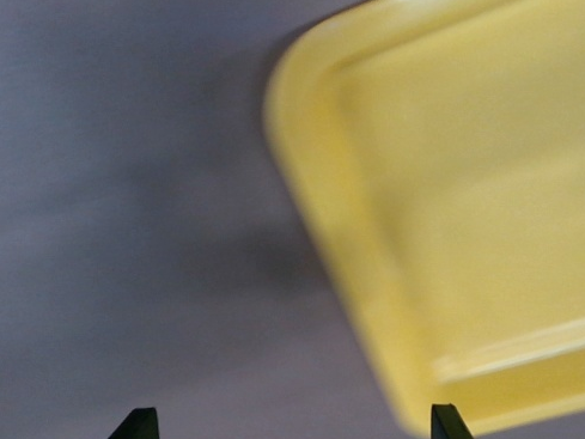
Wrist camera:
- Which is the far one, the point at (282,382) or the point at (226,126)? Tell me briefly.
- Looks like the point at (282,382).
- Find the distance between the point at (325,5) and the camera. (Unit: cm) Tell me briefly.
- 18.8 cm or so.
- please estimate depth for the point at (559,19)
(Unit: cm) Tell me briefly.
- Roughly 18.8 cm.
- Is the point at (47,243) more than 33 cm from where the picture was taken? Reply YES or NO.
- NO
